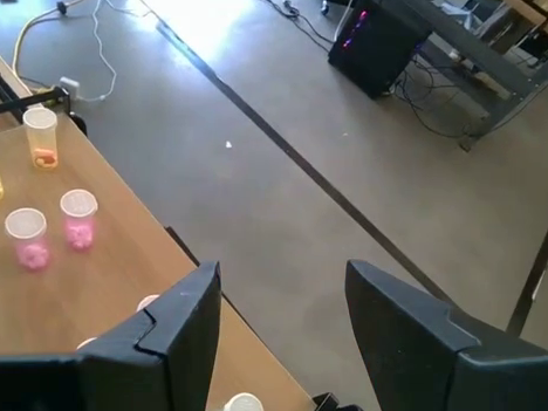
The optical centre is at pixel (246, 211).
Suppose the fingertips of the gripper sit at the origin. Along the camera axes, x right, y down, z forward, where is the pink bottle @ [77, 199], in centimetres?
-15.1, -2.6, 19.3
